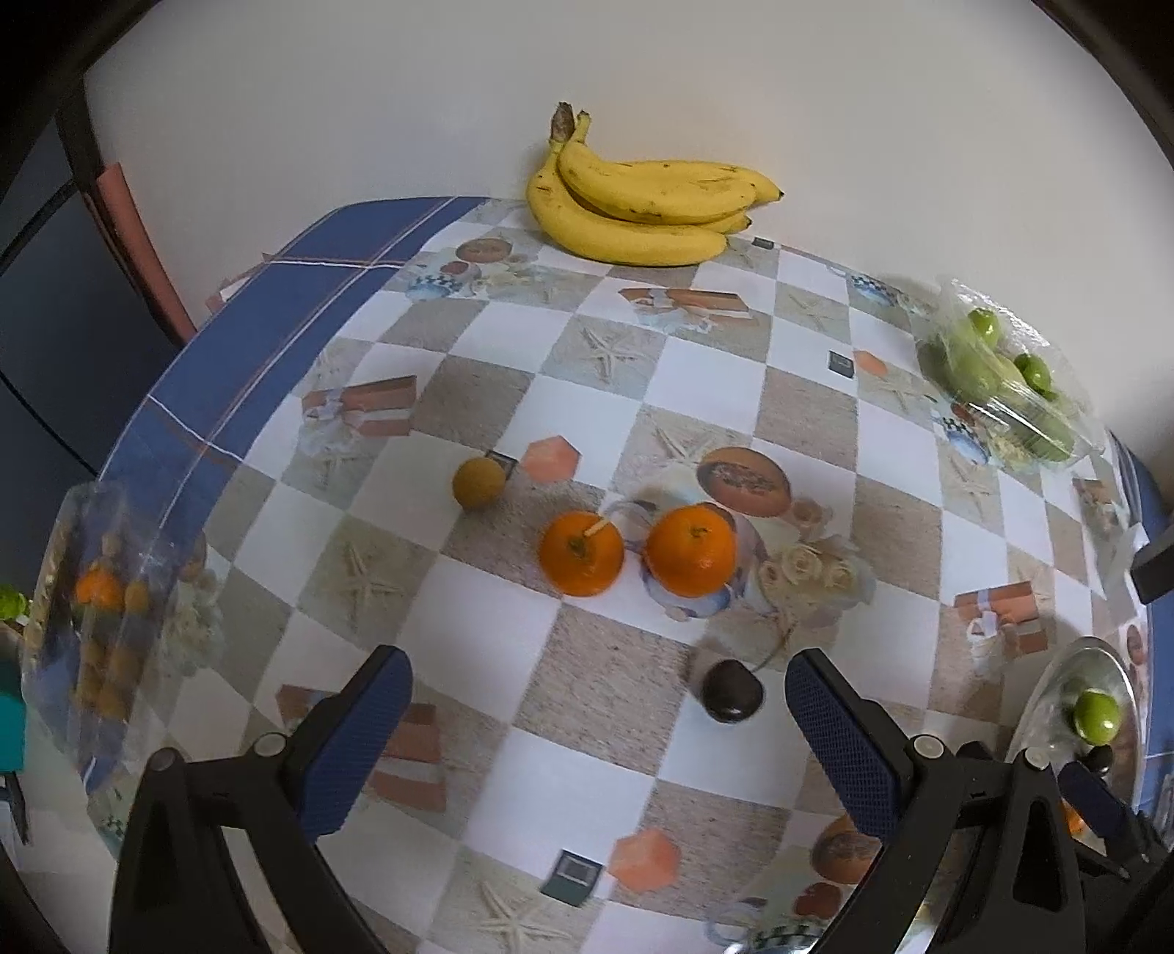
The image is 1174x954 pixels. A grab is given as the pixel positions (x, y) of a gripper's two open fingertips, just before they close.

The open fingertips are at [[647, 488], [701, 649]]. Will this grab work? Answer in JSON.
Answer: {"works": true}

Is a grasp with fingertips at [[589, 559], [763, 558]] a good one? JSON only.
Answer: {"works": false, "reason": "blocked"}

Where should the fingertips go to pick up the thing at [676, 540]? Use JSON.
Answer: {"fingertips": [[677, 494], [693, 634]]}

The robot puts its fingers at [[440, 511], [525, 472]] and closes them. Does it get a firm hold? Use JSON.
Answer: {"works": true}

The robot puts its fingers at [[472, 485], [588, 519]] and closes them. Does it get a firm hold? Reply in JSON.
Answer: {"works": false, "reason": "finger_hits_object"}

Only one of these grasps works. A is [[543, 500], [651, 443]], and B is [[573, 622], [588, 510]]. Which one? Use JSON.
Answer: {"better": "B", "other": "misses"}

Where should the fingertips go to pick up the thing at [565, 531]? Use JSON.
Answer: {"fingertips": [[577, 510], [586, 622]]}

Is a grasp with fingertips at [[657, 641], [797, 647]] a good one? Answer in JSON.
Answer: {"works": false, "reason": "slips"}

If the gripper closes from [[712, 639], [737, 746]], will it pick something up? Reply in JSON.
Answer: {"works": true}

